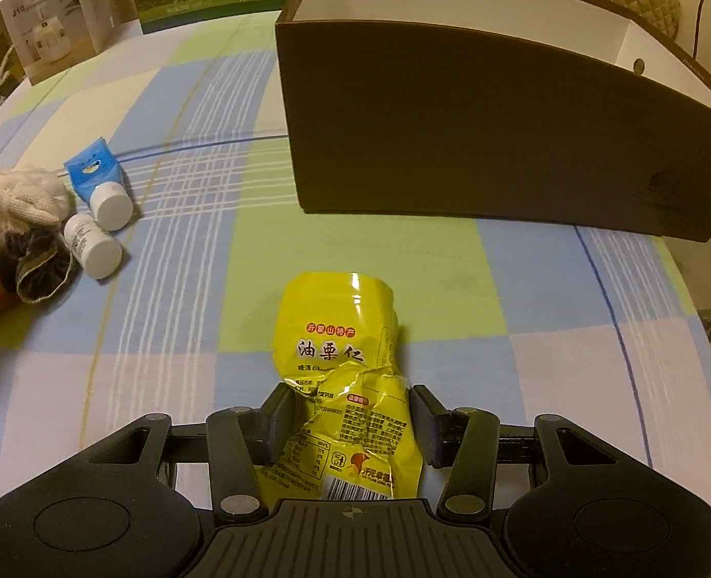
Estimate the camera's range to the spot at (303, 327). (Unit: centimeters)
about 13.6 centimeters
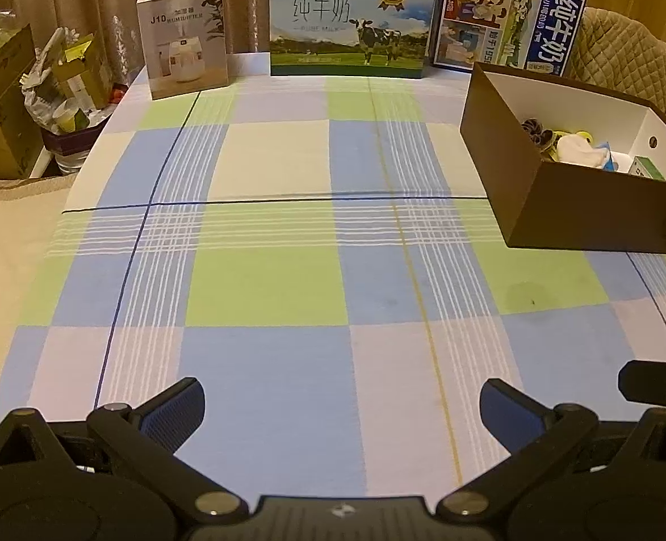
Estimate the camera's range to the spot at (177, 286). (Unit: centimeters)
about 39.4 centimeters
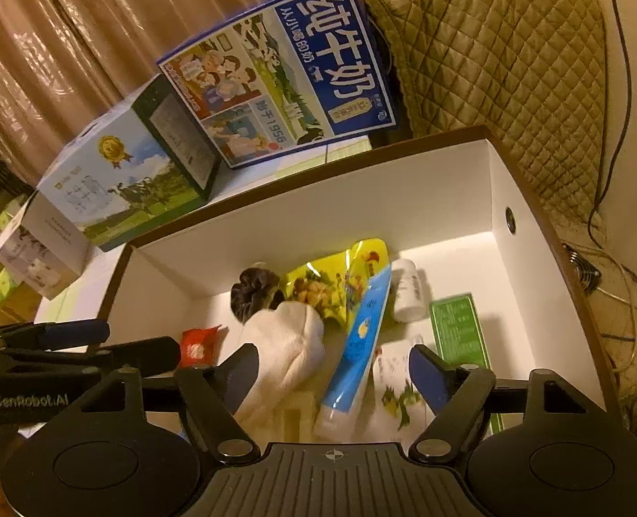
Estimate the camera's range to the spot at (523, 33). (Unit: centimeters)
about 35.7 centimeters
